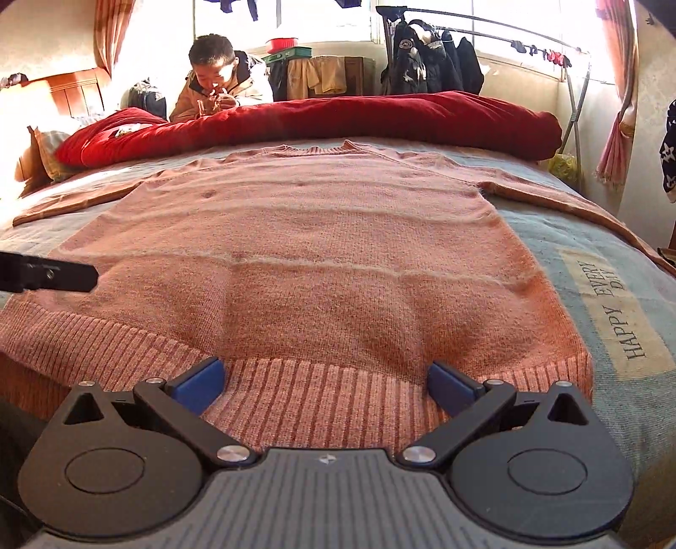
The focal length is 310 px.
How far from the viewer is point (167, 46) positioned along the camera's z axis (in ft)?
5.48

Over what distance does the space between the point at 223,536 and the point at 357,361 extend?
4.48 inches

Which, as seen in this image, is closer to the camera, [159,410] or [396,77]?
[159,410]

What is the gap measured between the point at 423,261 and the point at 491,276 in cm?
4.9

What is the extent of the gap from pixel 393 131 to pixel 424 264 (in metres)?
0.63

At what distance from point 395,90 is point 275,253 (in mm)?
1460

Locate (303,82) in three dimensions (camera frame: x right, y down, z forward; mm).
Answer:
(-141, -1245, 1588)

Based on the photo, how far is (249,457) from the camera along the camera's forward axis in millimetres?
56

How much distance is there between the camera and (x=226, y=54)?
35.02 inches

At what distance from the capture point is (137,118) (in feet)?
3.38

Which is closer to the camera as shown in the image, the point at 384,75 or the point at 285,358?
the point at 285,358

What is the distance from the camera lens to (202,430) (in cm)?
6.5

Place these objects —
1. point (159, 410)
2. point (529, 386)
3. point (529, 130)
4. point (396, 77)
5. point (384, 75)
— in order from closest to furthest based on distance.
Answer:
1. point (159, 410)
2. point (529, 386)
3. point (529, 130)
4. point (396, 77)
5. point (384, 75)

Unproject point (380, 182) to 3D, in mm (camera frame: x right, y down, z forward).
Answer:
(59, -121, 336)

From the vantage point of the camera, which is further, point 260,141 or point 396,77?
point 396,77

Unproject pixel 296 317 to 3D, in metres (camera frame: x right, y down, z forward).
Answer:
(-0.016, 0.014, 0.167)

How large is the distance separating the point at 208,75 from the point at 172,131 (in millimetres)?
382

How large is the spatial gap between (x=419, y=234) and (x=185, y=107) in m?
1.30

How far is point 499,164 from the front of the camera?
1.711ft

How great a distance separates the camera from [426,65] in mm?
1315

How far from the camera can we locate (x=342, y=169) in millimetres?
384

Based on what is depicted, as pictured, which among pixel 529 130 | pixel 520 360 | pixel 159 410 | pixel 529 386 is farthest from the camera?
pixel 529 130

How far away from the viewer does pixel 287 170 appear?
392 mm
